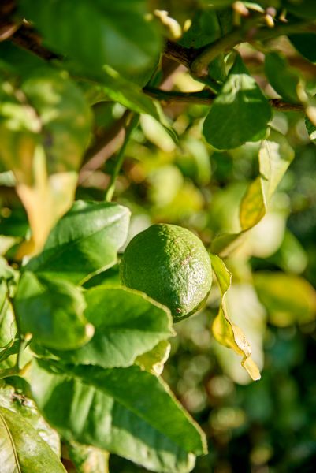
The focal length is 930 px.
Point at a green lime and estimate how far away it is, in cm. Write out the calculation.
Pixel: (169, 268)
Edges: (134, 237), (205, 299)
Size in the image = √((205 - 134)² + (299 - 237)²) = 94 px
Physical size ≈ 5.2 cm
Distance = focal length × physical size / size in the image = 930 × 5.2 / 94 = 51.4 cm
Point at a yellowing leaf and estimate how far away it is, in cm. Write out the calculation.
Pixel: (259, 191)
Edges: (224, 255), (284, 139)
Size in the image = √((284 - 224)² + (255 - 139)²) = 131 px
Physical size ≈ 7.6 cm
Distance = focal length × physical size / size in the image = 930 × 7.6 / 131 = 54.0 cm
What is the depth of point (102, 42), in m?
0.372
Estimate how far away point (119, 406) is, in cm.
43.2
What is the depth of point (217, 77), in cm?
49.5
